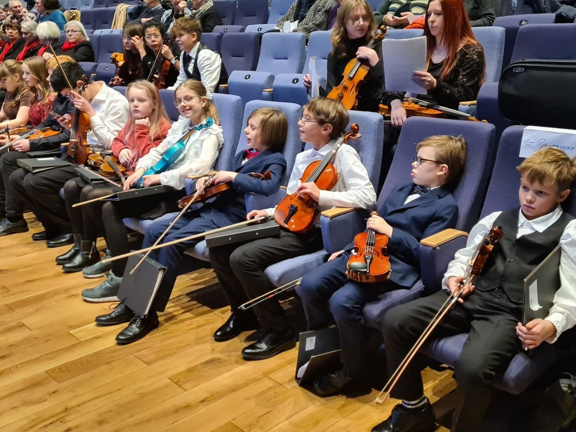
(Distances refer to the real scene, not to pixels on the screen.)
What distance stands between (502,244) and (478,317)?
9.3 inches

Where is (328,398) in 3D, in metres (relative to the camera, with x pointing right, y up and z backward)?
(0.14, -0.64, -2.12)

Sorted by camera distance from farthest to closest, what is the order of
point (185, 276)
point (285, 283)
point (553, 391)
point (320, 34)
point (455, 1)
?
1. point (320, 34)
2. point (185, 276)
3. point (455, 1)
4. point (285, 283)
5. point (553, 391)

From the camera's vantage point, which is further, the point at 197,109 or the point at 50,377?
the point at 197,109

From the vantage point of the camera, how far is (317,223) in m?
2.48

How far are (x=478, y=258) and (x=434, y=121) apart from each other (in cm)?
72

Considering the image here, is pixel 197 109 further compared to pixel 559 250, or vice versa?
pixel 197 109

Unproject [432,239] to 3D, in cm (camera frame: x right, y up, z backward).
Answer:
(47, -8, -198)

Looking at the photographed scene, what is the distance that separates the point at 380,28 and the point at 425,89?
0.47m

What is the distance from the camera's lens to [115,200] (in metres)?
3.03

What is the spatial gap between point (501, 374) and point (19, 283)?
254 cm

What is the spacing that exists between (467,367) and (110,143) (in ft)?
8.38

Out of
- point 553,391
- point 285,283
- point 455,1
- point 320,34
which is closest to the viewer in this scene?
point 553,391

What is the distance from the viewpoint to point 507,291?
179 cm

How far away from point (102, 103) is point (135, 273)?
4.57 ft

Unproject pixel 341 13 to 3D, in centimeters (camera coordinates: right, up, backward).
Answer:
(27, 104, -312)

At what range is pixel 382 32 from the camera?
117 inches

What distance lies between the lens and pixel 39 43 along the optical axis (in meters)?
5.94

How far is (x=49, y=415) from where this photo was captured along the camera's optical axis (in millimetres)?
2070

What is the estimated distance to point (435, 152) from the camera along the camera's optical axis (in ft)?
7.13

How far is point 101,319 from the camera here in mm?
2718

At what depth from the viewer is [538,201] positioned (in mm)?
1815

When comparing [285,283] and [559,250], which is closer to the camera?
[559,250]
